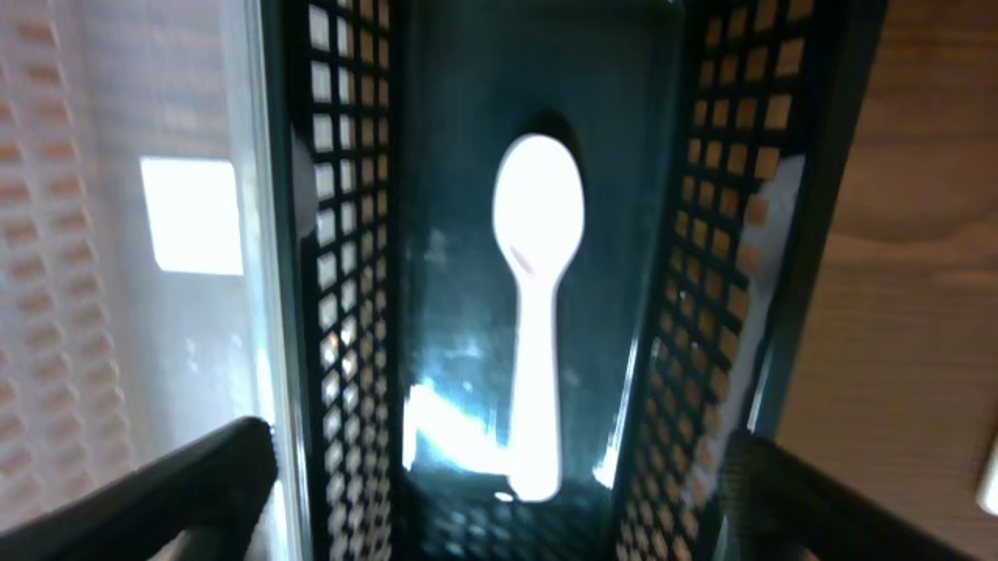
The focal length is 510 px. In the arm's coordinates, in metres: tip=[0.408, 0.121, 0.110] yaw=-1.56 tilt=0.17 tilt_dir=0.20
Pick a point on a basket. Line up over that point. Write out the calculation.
Basket: pixel (343, 234)
Going straight down, the gripper lands at: (505, 291)
Gap right in the image: about -0.046 m
Gap up in the image: about 0.032 m
Image right, in the arm's axes = (cos(yaw), sin(yaw)) = (cos(-1.56), sin(-1.56)) = (0.011, -1.000)
Image up, in the arm's axes = (-sin(yaw), cos(yaw)) = (1.000, 0.011)
Move = gap right * image right + gap up * image up = -0.046 * (0.011, -1.000) + 0.032 * (1.000, 0.011) = (0.031, 0.046) m
Goal = tip + move = (0.408, 0.121) + (0.031, 0.046) = (0.439, 0.167) m
Distance to move = sqrt(0.031^2 + 0.046^2) = 0.055 m
Lined up before the move (within 0.02 m)? 0.055 >= 0.02, so no
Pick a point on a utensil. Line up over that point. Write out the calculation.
Utensil: pixel (537, 312)
Going straight down, the gripper lands at: (505, 291)
Gap right in the image: about 0.013 m
Gap up in the image: about -0.009 m
Image right, in the arm's axes = (cos(yaw), sin(yaw)) = (cos(-1.56), sin(-1.56)) = (0.011, -1.000)
Image up, in the arm's axes = (-sin(yaw), cos(yaw)) = (1.000, 0.011)
Move = gap right * image right + gap up * image up = 0.013 * (0.011, -1.000) + (-0.009) * (1.000, 0.011) = (-0.009, -0.013) m
Goal = tip + move = (0.408, 0.121) + (-0.009, -0.013) = (0.399, 0.108) m
Distance to move = sqrt((-0.009)^2 + (-0.013)^2) = 0.016 m
Lined up before the move (within 0.02 m)? 0.016 < 0.02, so yes
